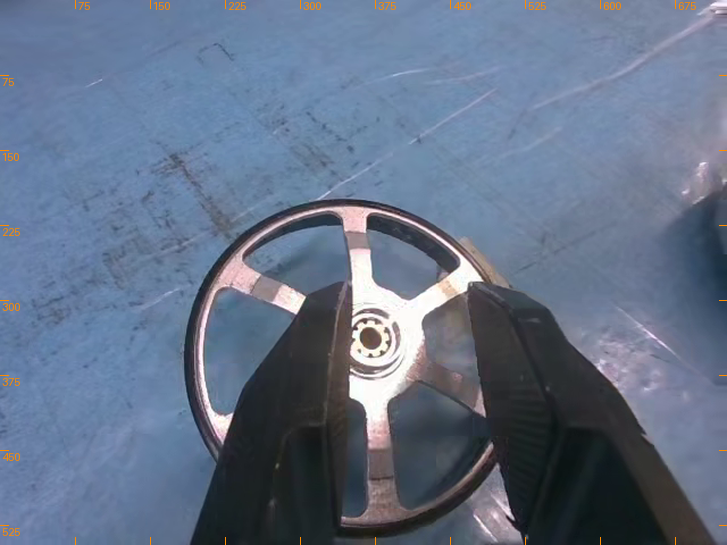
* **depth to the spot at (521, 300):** 9.4 centimeters
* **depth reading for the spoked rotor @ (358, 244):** 14.7 centimeters
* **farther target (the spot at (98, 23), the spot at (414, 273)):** the spot at (98, 23)
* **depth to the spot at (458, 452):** 11.7 centimeters
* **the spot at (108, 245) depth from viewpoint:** 15.6 centimeters
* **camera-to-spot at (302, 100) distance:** 18.9 centimeters
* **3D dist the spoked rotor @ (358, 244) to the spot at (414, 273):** 2.0 centimeters
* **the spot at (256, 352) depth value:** 13.3 centimeters
